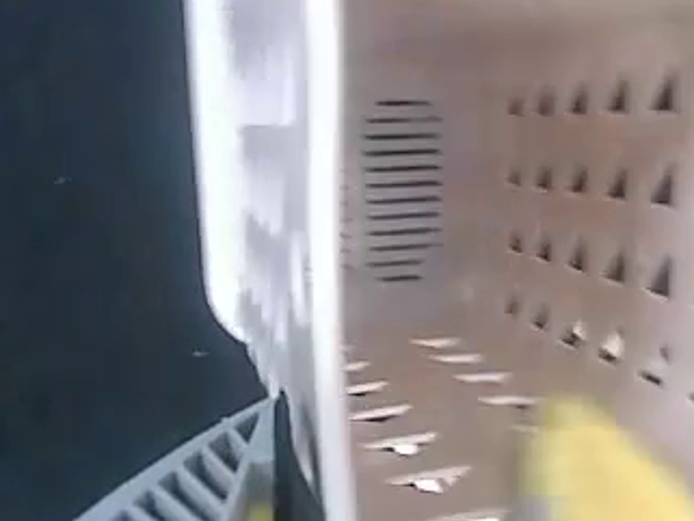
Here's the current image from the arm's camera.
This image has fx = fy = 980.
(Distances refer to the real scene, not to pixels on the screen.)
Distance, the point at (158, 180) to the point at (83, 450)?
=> 0.076 m.
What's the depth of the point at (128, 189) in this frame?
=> 0.268 m.
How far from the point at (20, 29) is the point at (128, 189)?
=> 0.052 m.
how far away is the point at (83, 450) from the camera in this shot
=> 0.270 m.
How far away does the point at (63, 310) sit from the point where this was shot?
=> 0.270 m.
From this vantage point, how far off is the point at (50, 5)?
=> 0.270 m.
